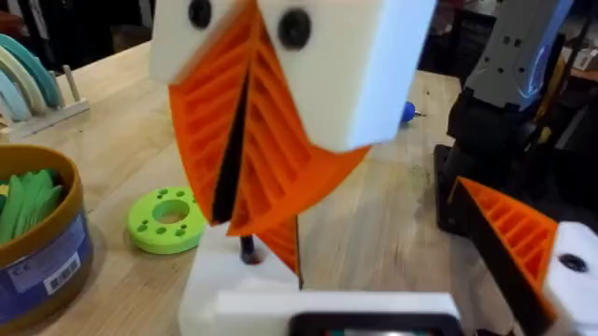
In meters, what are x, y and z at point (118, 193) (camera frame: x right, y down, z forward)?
(-0.212, 0.026, 0.405)

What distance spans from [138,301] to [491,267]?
0.904 feet

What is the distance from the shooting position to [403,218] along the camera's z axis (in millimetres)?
419

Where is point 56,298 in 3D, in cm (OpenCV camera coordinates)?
(-18.9, 10.0, 26.8)

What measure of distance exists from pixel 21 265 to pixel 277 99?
229mm

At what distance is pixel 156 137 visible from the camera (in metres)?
0.510

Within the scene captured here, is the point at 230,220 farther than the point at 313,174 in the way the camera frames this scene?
Yes

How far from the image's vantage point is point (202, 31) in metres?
0.127

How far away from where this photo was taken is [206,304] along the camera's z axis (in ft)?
0.360

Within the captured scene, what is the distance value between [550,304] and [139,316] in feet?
0.940

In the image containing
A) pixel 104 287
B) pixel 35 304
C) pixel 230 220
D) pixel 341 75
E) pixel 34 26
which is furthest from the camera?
pixel 34 26

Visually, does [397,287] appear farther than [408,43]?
Yes

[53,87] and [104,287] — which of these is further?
[53,87]

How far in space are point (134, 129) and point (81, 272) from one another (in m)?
0.287

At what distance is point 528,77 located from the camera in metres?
0.357

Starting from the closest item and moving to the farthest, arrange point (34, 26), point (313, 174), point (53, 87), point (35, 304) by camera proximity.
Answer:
1. point (313, 174)
2. point (35, 304)
3. point (53, 87)
4. point (34, 26)

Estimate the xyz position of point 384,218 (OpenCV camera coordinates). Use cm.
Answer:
(10.7, 5.8, 41.5)

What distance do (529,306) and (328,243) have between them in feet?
0.730

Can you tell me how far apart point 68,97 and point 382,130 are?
0.632m

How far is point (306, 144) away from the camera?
0.114 m

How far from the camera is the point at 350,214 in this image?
16.42 inches

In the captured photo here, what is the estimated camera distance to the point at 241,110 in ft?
0.431

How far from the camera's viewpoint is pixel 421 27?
0.097 metres
